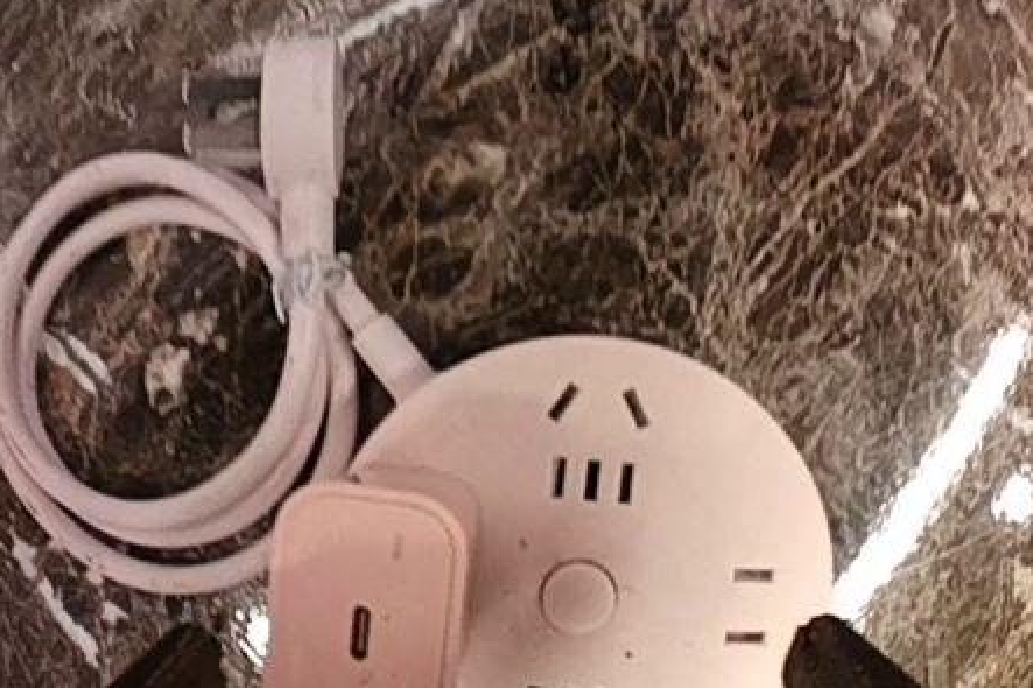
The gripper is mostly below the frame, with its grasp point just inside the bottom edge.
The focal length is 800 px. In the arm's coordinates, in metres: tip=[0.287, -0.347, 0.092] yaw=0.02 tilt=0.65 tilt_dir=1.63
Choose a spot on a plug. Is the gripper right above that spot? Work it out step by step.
Plug: pixel (369, 565)
Going straight down, the gripper lands at: (525, 597)
Gap right in the picture ≈ -0.021 m
Gap up in the picture ≈ 0.012 m
Picture right, in the arm's axes = (cos(yaw), sin(yaw)) = (cos(0.02), sin(0.02)) = (1.000, 0.020)
Picture up, in the arm's axes = (-sin(yaw), cos(yaw)) = (-0.020, 1.000)
Move = gap right * picture right + gap up * picture up = -0.021 * (1.000, 0.020) + 0.012 * (-0.020, 1.000) = (-0.021, 0.012) m
New position = tip + move = (0.287, -0.347) + (-0.021, 0.012) = (0.266, -0.335) m
Length of the move = sqrt((-0.021)^2 + 0.012^2) = 0.024 m
Lined up (within 0.02 m)? 0.024 >= 0.02, so no
